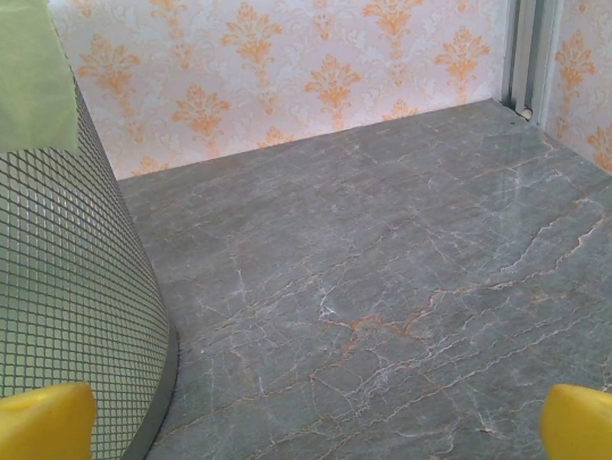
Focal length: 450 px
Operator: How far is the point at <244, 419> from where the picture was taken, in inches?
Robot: 8.1 in
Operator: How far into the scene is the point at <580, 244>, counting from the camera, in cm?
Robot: 26.0 cm
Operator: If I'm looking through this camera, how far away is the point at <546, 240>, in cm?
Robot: 26.9 cm
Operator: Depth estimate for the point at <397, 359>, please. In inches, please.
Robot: 8.6 in
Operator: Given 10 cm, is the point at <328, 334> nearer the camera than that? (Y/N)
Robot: N
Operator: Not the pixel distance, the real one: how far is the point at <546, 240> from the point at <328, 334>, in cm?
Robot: 14.9 cm
